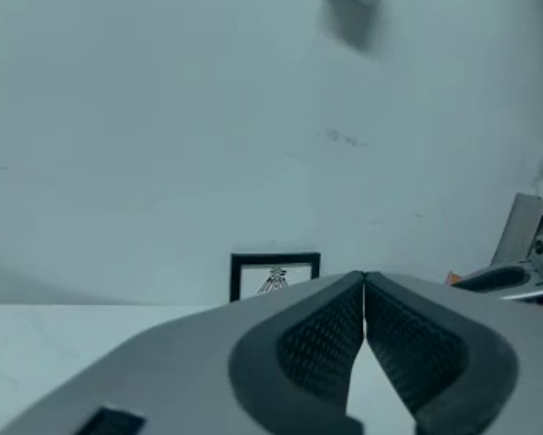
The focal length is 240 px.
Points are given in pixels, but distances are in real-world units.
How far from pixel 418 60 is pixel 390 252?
1.411 ft

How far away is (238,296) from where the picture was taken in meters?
0.40

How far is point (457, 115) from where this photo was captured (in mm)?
393

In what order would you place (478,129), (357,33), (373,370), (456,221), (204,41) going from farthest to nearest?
(456,221), (478,129), (373,370), (357,33), (204,41)

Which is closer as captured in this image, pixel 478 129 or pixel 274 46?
pixel 274 46

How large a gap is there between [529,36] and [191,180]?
1123 millimetres

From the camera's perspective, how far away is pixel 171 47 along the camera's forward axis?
0.25 m

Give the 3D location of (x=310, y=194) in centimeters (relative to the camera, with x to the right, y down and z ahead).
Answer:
(6.2, -3.6, 38.6)

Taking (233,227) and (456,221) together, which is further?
(456,221)

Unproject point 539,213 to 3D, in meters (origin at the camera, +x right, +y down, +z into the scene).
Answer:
(1.031, 0.057, 0.561)

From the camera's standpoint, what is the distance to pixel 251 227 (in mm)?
385

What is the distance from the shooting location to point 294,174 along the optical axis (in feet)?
1.19

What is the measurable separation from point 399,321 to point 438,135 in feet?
1.64

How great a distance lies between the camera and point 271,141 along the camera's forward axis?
333 mm

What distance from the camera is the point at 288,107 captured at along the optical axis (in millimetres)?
315

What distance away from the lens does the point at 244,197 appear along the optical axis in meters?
0.36

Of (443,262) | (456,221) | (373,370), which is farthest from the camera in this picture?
(443,262)

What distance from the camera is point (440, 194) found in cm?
48.3

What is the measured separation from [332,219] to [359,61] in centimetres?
27.8

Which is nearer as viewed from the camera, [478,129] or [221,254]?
[221,254]

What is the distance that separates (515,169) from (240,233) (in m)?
1.00

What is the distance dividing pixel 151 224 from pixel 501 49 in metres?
0.92

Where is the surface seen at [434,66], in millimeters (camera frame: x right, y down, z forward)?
(309, -297, 327)
